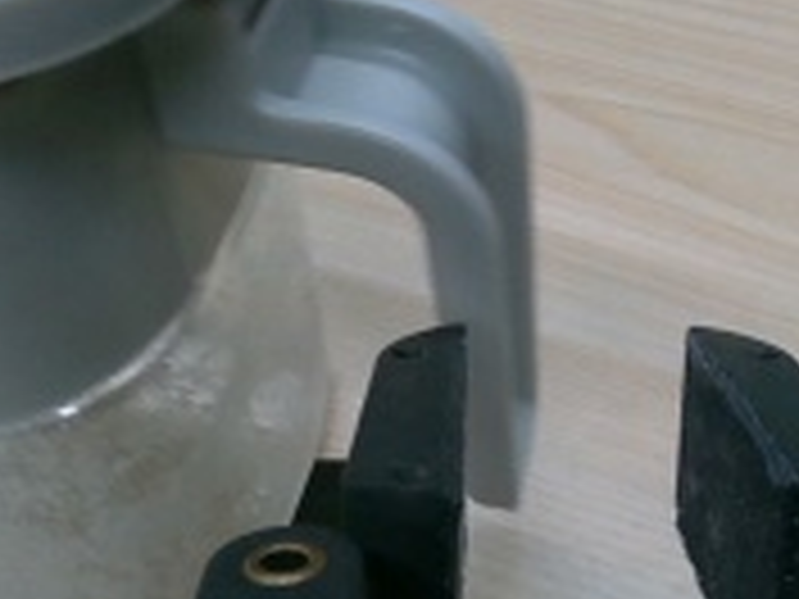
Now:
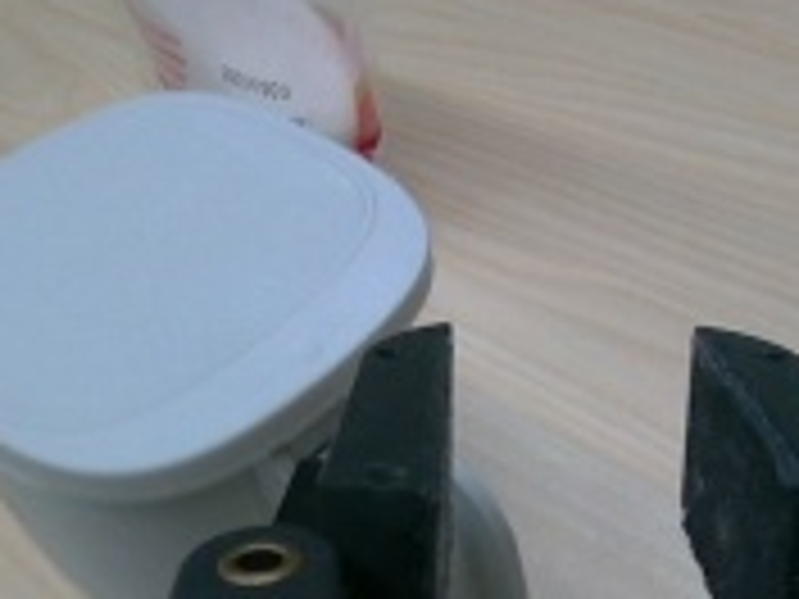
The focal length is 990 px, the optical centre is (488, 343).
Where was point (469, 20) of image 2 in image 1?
out of view
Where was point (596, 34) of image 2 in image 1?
out of view
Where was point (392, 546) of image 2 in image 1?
on the gripper
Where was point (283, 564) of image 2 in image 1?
on the gripper
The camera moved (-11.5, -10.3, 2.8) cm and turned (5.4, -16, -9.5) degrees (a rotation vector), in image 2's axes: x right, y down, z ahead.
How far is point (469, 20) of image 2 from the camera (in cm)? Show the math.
Match in image 1: out of view, so can't triangulate
Depth by eye ~ 42.7 cm
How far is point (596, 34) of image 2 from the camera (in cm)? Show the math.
Match in image 1: out of view, so can't triangulate
Depth by eye ~ 41.0 cm
